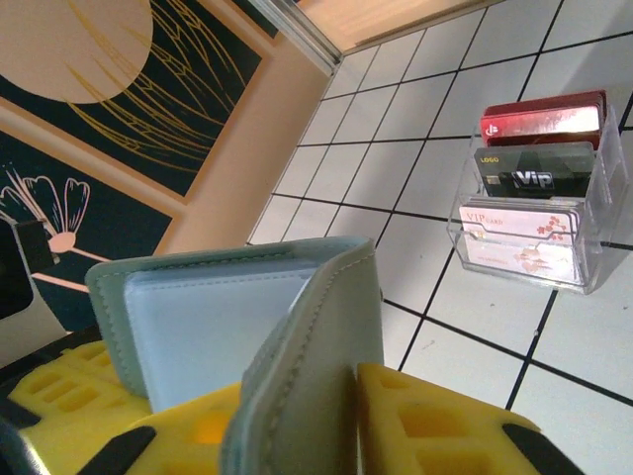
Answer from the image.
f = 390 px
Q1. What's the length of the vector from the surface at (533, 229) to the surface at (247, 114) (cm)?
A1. Estimated: 59.7 cm.

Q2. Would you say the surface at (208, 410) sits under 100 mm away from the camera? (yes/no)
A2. Yes

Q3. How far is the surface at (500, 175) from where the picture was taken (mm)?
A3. Approximately 317 mm.

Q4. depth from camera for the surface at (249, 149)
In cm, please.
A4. Around 76.1 cm.

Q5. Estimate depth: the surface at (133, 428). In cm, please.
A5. Close to 6.4 cm.

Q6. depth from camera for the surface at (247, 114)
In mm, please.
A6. Depth: 749 mm.

